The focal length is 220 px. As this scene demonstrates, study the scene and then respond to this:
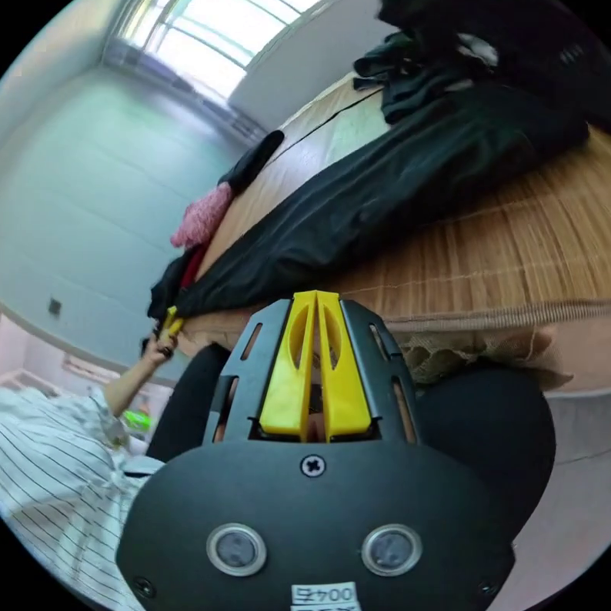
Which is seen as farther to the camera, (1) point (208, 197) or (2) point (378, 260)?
(1) point (208, 197)

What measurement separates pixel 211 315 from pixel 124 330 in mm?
1751

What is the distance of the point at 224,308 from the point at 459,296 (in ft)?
1.703

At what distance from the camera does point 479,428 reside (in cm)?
13.0

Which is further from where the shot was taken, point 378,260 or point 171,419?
point 171,419

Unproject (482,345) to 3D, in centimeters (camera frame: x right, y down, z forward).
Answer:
(18.6, 4.3, 17.9)

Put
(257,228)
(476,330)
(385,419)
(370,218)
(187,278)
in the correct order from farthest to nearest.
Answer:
(187,278) > (257,228) > (370,218) > (476,330) > (385,419)

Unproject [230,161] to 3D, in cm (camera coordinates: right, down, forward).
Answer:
(-104.7, -196.6, 247.8)

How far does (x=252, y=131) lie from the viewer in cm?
237.3

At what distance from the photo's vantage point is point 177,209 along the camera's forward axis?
2034 millimetres

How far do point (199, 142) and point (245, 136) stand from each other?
0.677 metres

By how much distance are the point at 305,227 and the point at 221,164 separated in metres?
2.896

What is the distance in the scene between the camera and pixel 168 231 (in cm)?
197.2

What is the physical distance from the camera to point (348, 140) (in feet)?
1.719

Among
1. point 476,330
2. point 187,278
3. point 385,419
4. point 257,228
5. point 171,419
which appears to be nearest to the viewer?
point 385,419

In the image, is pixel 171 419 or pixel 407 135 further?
pixel 171 419

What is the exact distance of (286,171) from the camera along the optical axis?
762mm

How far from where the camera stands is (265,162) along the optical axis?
1134 millimetres

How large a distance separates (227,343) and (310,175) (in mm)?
556

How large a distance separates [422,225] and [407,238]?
0.089 ft

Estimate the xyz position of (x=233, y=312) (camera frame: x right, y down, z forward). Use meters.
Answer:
(-0.195, 0.017, 0.567)

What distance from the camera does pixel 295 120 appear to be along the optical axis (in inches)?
50.33

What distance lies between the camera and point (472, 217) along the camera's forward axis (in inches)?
8.11
